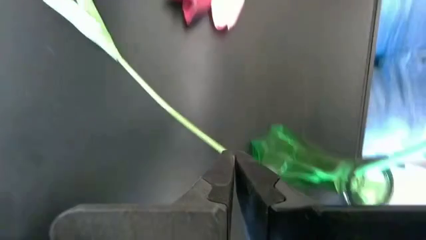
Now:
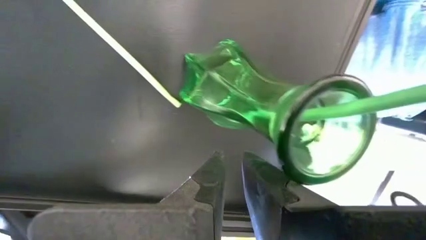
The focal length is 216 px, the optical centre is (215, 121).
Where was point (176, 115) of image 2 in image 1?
hidden
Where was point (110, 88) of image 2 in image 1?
[207, 169]
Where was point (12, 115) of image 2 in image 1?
[150, 197]
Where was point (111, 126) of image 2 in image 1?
hidden
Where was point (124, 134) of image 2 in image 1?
hidden
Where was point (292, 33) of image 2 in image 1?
[319, 109]
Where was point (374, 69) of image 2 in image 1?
[390, 111]
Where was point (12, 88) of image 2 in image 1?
[151, 179]
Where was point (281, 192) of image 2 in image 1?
on the gripper
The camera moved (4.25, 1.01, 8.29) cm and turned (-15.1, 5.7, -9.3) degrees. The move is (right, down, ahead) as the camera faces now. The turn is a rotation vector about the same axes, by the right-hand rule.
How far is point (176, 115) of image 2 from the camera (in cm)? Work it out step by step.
In image 1: hidden, so can't triangulate
Depth ~ 18.0 cm
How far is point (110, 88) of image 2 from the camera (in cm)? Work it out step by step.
In image 1: (207, 169)
Lens distortion: small
Without the rotation = (207, 169) rotated by (15.1, -5.7, 9.3) degrees = (183, 108)
Parallax in x = 183 - 110 = 73 px
Pixels from centre = 183 - 215 = -32 px
Depth = (focal length * move right - pixels from centre * move ahead) / parallax = (216 * 4.25 - (-32) * 8.29) / 73 = (918 - (-265.28)) / 73 = 1183.28 / 73 = 16.2 cm
